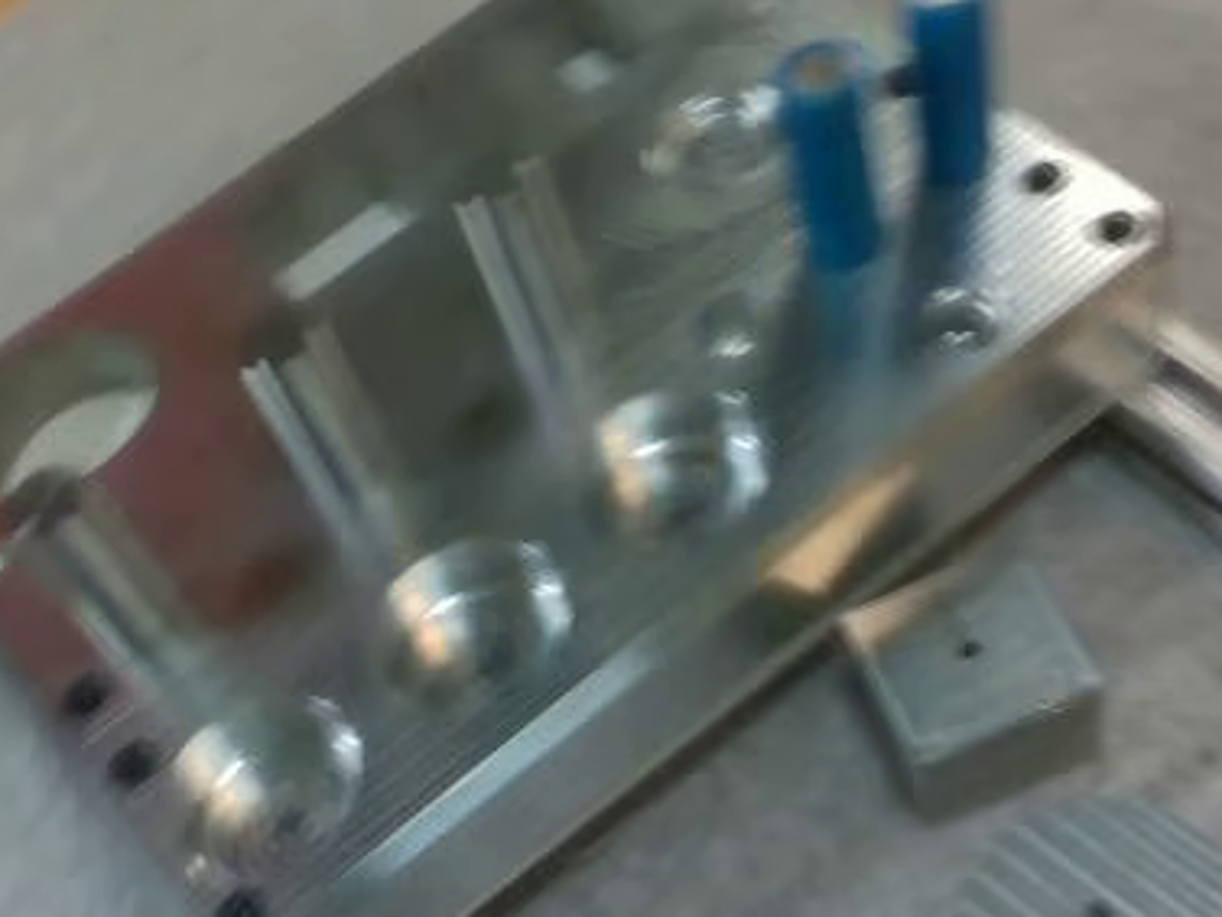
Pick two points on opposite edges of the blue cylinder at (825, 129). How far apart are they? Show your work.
Physical span ≈ 4.8 cm
Edges: (818, 45), (837, 268)
Span in pixels = sqrt((837 - 818)^2 + (268 - 45)^2) = 224 px
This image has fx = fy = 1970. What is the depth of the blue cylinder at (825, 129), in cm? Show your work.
Distance = focal length * physical span / span in pixels = 1970 * 4.8 / 224 = 42.2 cm
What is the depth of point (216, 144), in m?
0.581
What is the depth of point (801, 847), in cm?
41.7
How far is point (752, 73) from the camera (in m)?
0.460
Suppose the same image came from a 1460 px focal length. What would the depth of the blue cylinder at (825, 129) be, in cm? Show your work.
Distance = focal length * physical span / span in pixels = 1460 * 4.8 / 224 = 31.3 cm
